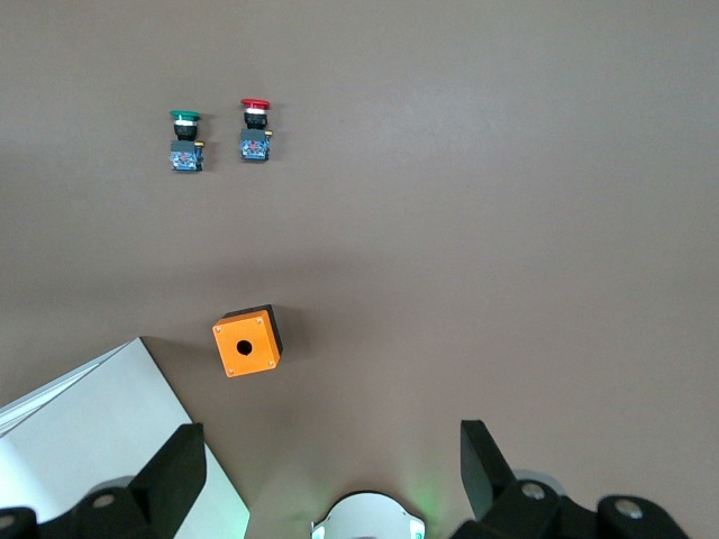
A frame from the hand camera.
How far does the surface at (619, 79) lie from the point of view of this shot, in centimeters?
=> Depth: 58.6 centimeters.
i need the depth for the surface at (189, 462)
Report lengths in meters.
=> It's about 0.136 meters away.
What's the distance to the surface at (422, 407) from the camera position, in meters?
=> 0.689 meters or so.
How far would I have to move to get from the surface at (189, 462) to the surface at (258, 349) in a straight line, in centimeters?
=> They're about 47.6 centimeters apart.
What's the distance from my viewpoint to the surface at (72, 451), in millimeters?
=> Looks like 449 millimeters.
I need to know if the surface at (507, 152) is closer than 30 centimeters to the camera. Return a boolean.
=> False
